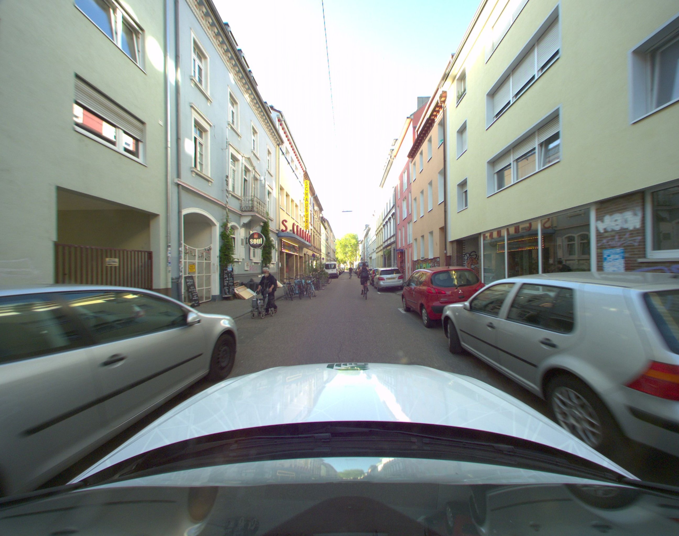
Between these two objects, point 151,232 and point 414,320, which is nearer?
point 414,320

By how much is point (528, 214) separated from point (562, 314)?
7.00 metres

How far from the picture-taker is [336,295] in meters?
14.1

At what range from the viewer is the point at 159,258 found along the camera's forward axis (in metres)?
8.20

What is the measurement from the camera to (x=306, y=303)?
1141cm

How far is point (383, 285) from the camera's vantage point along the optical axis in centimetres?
1629

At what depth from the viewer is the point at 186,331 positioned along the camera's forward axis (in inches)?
116

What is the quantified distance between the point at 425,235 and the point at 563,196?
39.3 feet

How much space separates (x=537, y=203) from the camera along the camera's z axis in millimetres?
7582

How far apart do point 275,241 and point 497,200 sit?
16.1 metres

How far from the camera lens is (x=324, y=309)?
9431mm

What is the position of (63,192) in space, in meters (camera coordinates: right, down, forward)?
(-6.27, -1.64, 5.68)

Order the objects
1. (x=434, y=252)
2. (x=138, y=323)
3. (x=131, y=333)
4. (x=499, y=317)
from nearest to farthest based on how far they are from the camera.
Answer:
(x=131, y=333) < (x=138, y=323) < (x=499, y=317) < (x=434, y=252)

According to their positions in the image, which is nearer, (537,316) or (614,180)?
(537,316)

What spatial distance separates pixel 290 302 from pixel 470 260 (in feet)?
32.0

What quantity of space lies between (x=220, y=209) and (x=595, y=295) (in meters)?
13.2

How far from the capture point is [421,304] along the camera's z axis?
7018mm

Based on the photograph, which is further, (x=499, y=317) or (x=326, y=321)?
(x=326, y=321)

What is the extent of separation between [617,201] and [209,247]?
1356cm

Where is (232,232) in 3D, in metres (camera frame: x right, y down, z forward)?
(-5.51, -1.68, 12.49)

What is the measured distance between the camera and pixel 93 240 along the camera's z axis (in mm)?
8495

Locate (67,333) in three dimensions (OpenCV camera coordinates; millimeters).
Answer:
(-2026, 482, 1860)

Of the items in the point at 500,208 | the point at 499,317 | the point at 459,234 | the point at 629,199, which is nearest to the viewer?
the point at 499,317
